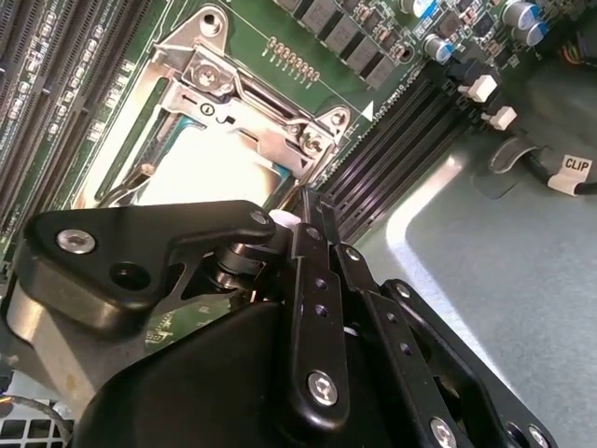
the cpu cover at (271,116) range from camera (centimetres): 13
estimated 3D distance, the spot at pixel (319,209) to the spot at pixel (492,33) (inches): 4
